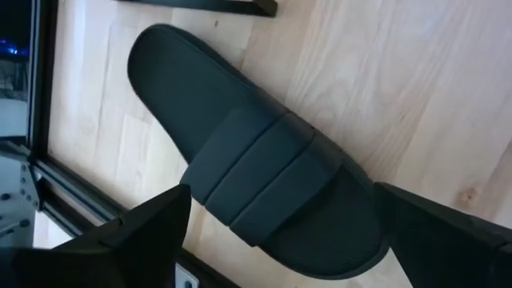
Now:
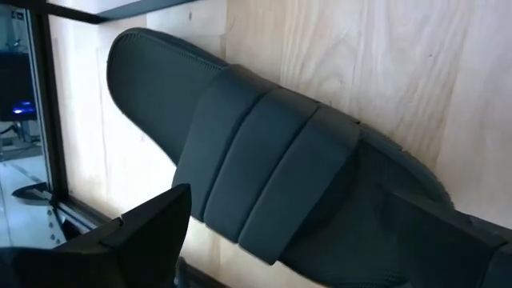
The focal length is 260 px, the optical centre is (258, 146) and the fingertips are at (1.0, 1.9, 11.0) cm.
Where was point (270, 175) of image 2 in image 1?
[268, 182]
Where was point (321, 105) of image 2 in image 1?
[316, 131]
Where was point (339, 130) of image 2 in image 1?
[328, 157]
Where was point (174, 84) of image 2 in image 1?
[195, 84]
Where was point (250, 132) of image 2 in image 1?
[261, 147]
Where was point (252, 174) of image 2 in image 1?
[254, 179]
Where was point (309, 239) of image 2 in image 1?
[286, 232]
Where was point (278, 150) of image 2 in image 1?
[279, 165]
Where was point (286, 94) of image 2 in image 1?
[292, 118]
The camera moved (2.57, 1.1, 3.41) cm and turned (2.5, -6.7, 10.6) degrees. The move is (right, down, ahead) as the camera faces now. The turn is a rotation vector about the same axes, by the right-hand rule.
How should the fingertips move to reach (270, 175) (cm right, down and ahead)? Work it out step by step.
Match in image 1: (268, 182)
Lens distortion: small
Corrected for the turn = (268, 182) rotated by (-2.5, 6.7, -10.6) degrees = (306, 189)
Disparity in x = 306 - 270 = 36 px
Pixels from centre = 306 - 258 = 48 px
Depth = (focal length · move right - pixels from centre · move ahead) / disparity = (260 · 2.57 - 48 · 3.41) / 36 = (668.2 - 163.68) / 36 = 504.52 / 36 = 14.0 cm
Right of the camera = (x - centre x) · depth / focal length = (270 - 258) · 14.0 / 260 = 0.6 cm
Down from the camera = (y - centre y) · depth / focal length = (175 - 146) · 14.0 / 260 = 1.6 cm
Offset = (right, down, depth) - fingertips = (0.6, 1.6, 14.0) - (1.0, 1.9, 11.0) = (-0.4, -0.3, 3.0) cm
Would the fingertips close on that exact spot? no
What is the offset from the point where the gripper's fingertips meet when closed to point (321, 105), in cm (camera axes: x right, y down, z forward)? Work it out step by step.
Match in image 1: (316, 131)
Lens distortion: small
Corrected for the turn = (316, 131) rotated by (-2.5, 6.7, -10.6) degrees = (346, 128)
Disparity in x = 346 - 321 = 25 px
Pixels from centre = 346 - 258 = 88 px
Depth = (focal length · move right - pixels from centre · move ahead) / disparity = (260 · 2.57 - 88 · 3.41) / 25 = (668.2 - 300.08) / 25 = 368.12 / 25 = 14.7 cm
Right of the camera = (x - centre x) · depth / focal length = (321 - 258) · 14.7 / 260 = 3.6 cm
Down from the camera = (y - centre y) · depth / focal length = (105 - 146) · 14.7 / 260 = -2.3 cm
Offset = (right, down, depth) - fingertips = (3.6, -2.3, 14.7) - (1.0, 1.9, 11.0) = (2.6, -4.2, 3.7) cm
Would the fingertips close on that exact spot? no
